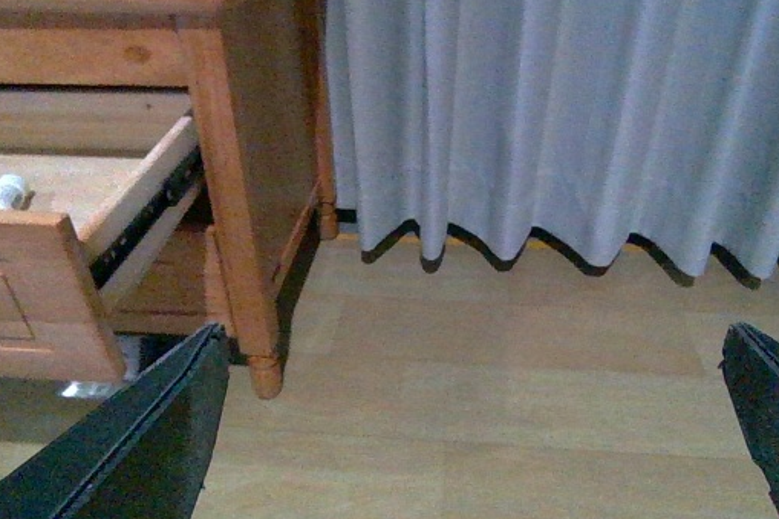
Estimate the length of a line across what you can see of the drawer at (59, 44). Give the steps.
Physical size ≈ 5.8 cm
Edges: (59, 85), (60, 17)
Size in pixels = √((60 - 59)² + (85 - 17)²) = 68 px
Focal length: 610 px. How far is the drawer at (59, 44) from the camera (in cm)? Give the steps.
Distance = focal length × physical size / size in pixels = 610 × 5.8 / 68 = 52.0 cm
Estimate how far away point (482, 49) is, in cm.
82.8
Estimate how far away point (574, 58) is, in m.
0.806
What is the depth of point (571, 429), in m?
0.730
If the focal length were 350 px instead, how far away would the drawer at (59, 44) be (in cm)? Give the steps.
Distance = focal length × physical size / size in pixels = 350 × 5.8 / 68 = 29.9 cm
